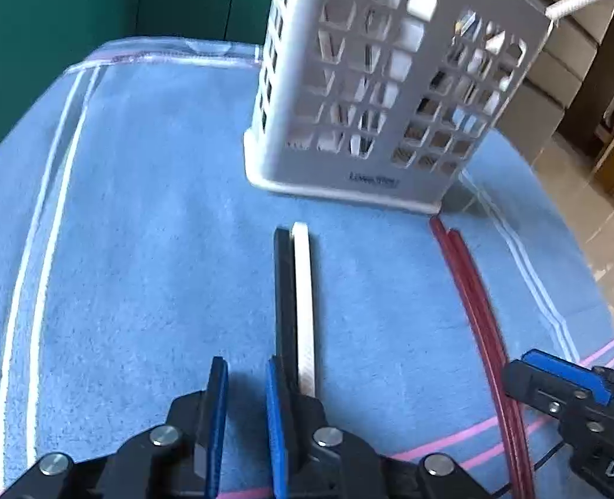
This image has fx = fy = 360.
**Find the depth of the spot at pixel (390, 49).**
~14 cm

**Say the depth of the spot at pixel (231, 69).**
~30 cm

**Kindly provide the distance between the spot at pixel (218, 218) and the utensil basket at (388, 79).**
~11 cm

